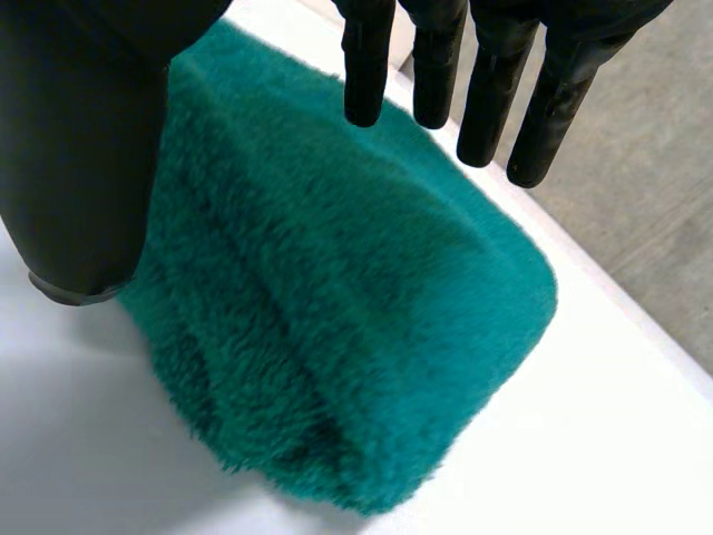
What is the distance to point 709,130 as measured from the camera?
569mm

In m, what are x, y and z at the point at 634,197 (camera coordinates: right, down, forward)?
(0.404, -0.095, 0.624)

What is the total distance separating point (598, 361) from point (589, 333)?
0.036 m

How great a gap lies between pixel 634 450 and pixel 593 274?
357mm

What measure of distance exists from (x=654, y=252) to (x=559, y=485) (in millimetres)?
549

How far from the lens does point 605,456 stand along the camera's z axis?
21.9 cm

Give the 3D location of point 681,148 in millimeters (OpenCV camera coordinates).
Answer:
(445, -156, 588)

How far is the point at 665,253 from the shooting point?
0.595 metres

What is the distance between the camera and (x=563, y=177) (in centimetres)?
69.1

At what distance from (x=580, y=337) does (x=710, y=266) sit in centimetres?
37.8

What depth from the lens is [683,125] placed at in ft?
1.928

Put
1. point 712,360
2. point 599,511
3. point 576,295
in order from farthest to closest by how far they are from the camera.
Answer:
1. point 712,360
2. point 576,295
3. point 599,511

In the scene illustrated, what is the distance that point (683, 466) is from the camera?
270 mm

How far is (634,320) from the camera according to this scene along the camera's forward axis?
504 millimetres

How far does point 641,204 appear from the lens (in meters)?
0.617

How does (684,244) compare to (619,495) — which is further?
(684,244)

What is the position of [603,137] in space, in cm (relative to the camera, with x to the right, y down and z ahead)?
(37.6, -19.0, 65.4)

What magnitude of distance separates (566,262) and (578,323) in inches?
6.89

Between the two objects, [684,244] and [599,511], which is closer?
[599,511]

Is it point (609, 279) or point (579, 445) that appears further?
point (609, 279)

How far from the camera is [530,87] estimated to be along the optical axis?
72.8cm

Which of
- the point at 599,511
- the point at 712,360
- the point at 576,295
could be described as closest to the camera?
the point at 599,511
